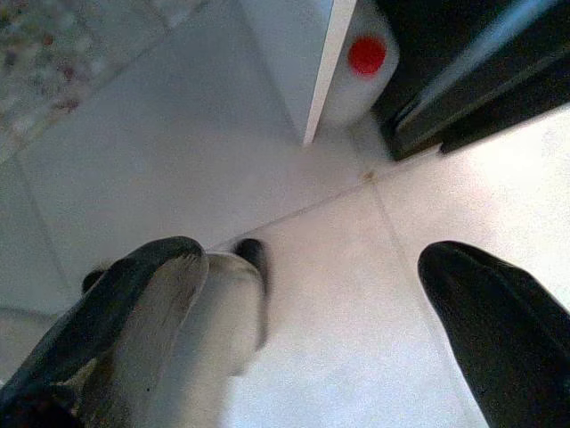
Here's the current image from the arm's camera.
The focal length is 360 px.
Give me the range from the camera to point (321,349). 63 cm
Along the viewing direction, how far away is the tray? I can't spot any tray.
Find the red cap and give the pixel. (364,58)
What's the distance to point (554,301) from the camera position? 7 cm
